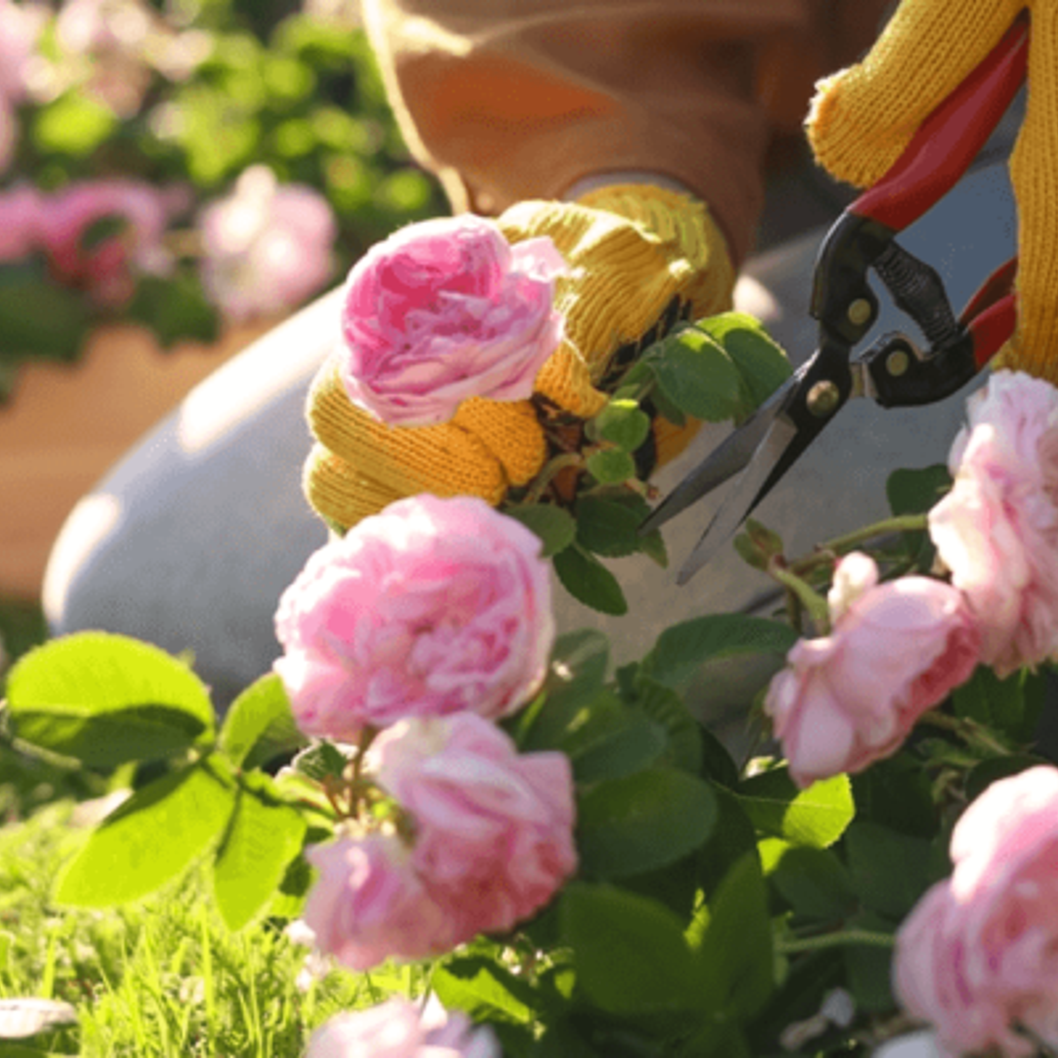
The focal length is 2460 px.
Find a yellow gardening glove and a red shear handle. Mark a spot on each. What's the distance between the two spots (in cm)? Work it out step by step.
Yellow gardening glove: pixel (604, 329), depth ≈ 69.1 cm
Red shear handle: pixel (948, 136), depth ≈ 67.3 cm
Difference across the image ≈ 10.6 cm
Depth difference = 69.1 - 67.3 = 1.8 cm
Straight-line distance = √(difference across the image² + depth difference²) = √(10.6² + 1.8²) = 10.8 cm
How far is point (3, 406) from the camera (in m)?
1.427
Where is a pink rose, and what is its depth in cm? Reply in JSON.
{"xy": [1024, 525], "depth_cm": 57.9}
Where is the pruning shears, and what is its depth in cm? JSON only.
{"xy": [860, 310], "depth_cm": 66.7}
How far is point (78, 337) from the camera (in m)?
1.425
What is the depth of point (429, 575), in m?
0.551
